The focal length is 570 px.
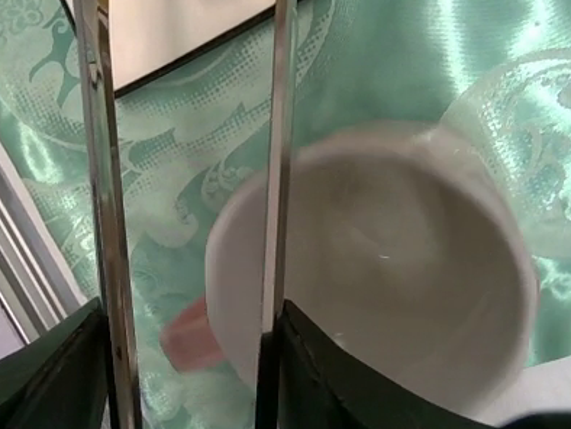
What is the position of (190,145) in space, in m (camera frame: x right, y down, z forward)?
(-0.044, -0.031, 0.259)

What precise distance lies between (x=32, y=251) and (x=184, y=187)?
0.106 meters

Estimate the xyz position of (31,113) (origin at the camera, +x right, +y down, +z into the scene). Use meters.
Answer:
(-0.128, -0.051, 0.275)

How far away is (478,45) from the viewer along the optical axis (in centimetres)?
22.2

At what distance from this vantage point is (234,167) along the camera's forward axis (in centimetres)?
25.5

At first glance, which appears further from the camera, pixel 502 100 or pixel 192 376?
pixel 192 376

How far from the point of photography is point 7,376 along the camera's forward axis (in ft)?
0.282

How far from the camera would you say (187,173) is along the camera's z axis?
0.863 ft

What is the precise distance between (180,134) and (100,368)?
152 mm

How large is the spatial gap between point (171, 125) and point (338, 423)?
205 millimetres

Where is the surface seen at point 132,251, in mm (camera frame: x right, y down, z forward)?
(-78, 19, 281)

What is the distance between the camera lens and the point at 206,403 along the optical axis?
29.3 cm

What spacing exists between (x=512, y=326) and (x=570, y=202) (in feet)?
0.342

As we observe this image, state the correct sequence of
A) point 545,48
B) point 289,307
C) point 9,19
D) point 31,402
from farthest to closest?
1. point 9,19
2. point 545,48
3. point 289,307
4. point 31,402

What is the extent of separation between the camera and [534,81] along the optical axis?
8.71 inches

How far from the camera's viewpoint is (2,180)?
29.5 centimetres

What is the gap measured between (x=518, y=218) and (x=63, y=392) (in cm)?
19.2

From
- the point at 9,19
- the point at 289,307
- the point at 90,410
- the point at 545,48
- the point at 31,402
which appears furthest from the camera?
the point at 9,19

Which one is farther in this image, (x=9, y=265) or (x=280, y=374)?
(x=9, y=265)

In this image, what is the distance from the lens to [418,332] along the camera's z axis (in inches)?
6.21

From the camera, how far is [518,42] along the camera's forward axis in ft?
0.720

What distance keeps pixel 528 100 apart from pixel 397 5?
60 millimetres

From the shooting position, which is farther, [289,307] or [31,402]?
[289,307]
